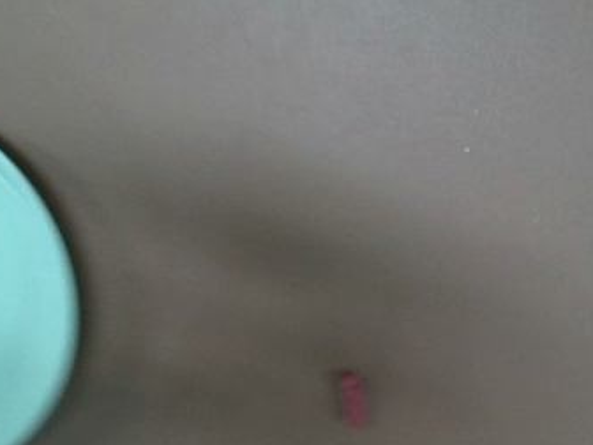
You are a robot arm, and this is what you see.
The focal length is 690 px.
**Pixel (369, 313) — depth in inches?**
13.4 inches.

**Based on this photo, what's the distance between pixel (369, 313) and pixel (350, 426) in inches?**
2.4 inches.

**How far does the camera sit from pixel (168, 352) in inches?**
13.7 inches.

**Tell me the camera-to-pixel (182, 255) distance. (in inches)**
13.3 inches.

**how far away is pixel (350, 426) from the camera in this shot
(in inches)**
13.8 inches.

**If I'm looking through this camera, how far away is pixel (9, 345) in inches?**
13.5 inches.

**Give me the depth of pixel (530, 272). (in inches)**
13.1 inches.

